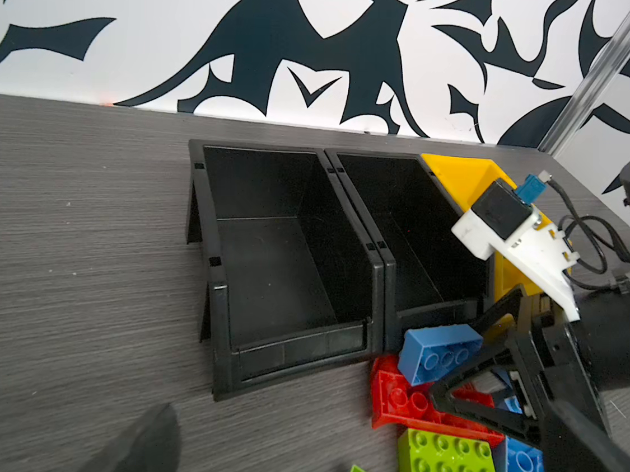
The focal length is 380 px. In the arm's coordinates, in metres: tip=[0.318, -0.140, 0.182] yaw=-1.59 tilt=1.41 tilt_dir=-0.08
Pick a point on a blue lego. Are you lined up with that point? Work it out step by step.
Blue lego: pixel (437, 349)
Where the gripper would land if lowered vertically: below the image
Error right in the image: about 0.111 m
Error up in the image: about 0.126 m
Image right, in the arm's axes = (cos(yaw), sin(yaw)) = (cos(-1.59), sin(-1.59)) = (-0.019, -1.000)
Image up, in the arm's axes = (-sin(yaw), cos(yaw)) = (1.000, -0.019)
Move = error right * image right + error up * image up = 0.111 * (-0.019, -1.000) + 0.126 * (1.000, -0.019) = (0.124, -0.113) m
Target = tip + move = (0.318, -0.140) + (0.124, -0.113) = (0.442, -0.253) m
Length of the move = sqrt(0.124^2 + (-0.113)^2) = 0.168 m
Lined up (within 0.02 m)? 0.168 >= 0.02, so no
